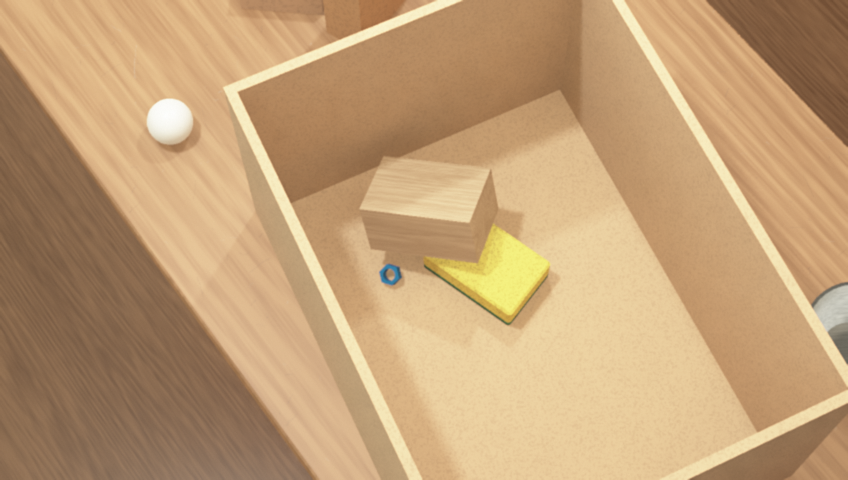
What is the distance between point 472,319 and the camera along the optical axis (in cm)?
124.8

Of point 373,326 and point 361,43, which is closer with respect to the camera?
point 361,43

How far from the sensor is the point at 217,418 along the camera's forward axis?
6.822 ft

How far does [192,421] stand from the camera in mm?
2078

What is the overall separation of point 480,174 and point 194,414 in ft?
3.247

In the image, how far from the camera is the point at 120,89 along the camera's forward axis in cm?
133.9

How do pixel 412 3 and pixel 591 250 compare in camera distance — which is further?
pixel 412 3

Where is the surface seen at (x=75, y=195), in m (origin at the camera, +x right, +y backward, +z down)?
(-0.518, -2.215, -0.066)

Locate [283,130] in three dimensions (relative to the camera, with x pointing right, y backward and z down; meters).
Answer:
(-0.110, -1.171, -0.086)

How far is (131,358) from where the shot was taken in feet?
6.937

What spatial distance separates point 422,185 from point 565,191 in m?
0.148

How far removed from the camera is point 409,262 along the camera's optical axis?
4.163ft

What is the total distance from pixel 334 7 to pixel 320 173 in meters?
0.154

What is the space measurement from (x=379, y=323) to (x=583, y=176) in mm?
223

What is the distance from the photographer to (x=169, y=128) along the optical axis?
1.285 metres

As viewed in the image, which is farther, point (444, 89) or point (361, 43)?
point (444, 89)

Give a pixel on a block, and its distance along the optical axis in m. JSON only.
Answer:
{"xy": [430, 209], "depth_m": 1.194}

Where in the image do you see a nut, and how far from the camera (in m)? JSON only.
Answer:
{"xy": [384, 275], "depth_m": 1.257}

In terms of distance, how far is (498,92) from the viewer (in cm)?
128.3
